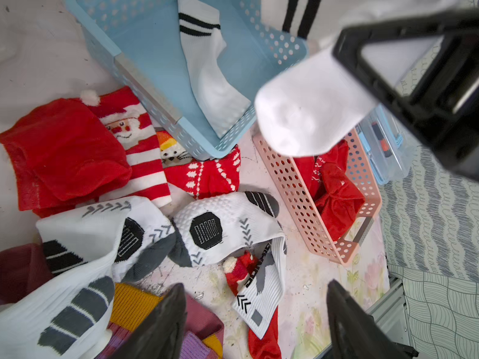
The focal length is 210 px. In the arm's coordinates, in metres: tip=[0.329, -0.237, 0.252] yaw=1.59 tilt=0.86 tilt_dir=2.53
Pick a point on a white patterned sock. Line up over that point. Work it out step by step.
White patterned sock: pixel (264, 286)
Going straight down, the gripper lands at: (165, 247)
Offset right in the image: about 0.158 m
Offset up in the image: about -0.068 m
Image right, in the arm's axes = (cos(yaw), sin(yaw)) = (cos(1.59), sin(1.59)) = (-0.019, 1.000)
Image up, in the arm's axes = (-sin(yaw), cos(yaw)) = (-1.000, -0.019)
Move = offset right * image right + offset up * image up = 0.158 * (-0.019, 1.000) + (-0.068) * (-1.000, -0.019) = (0.065, 0.159) m
Goal = tip + move = (0.329, -0.237) + (0.065, 0.159) = (0.394, -0.078) m
Length of the move = sqrt(0.065^2 + 0.159^2) = 0.172 m
Lined up before moving (within 0.02 m)? 0.172 >= 0.02, so no
